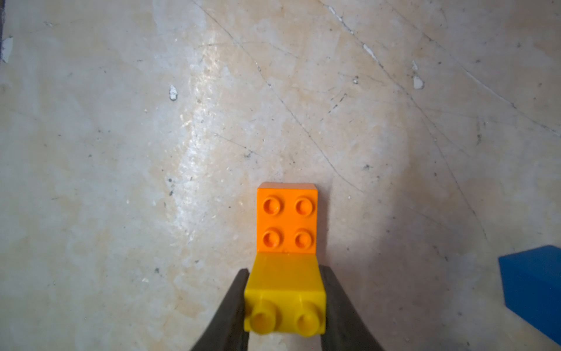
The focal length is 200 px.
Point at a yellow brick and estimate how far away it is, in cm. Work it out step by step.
Pixel: (285, 290)
Edges: (244, 293), (325, 295)
Size in pixels = √((325 - 244)² + (295 - 293)²) = 81 px
Physical size ≈ 3.2 cm
Distance = focal length × physical size / size in pixels = 200 × 3.2 / 81 = 7.9 cm
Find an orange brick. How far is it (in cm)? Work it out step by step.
Pixel: (287, 201)
Edges: (256, 217), (316, 218)
Size in pixels = √((316 - 256)² + (218 - 217)²) = 60 px
Physical size ≈ 3.2 cm
Distance = focal length × physical size / size in pixels = 200 × 3.2 / 60 = 10.7 cm
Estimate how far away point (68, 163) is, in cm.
12.2
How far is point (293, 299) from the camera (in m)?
0.077
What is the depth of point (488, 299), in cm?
12.5
